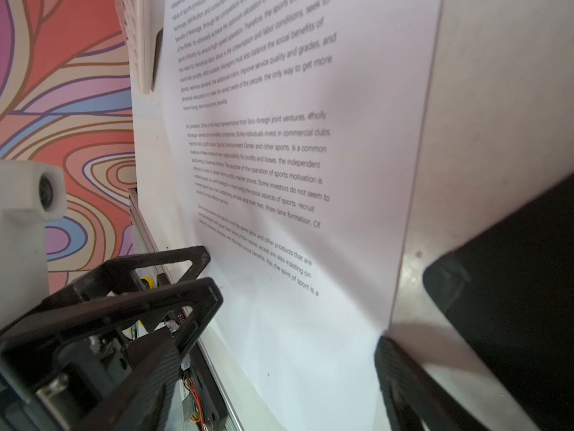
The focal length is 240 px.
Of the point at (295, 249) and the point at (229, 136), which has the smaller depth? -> The point at (295, 249)
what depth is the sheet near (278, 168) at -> 12.7 centimetres
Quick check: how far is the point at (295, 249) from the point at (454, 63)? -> 9.0 centimetres
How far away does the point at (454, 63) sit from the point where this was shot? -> 6.7 centimetres
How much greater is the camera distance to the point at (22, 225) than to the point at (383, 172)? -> 4.0 centimetres
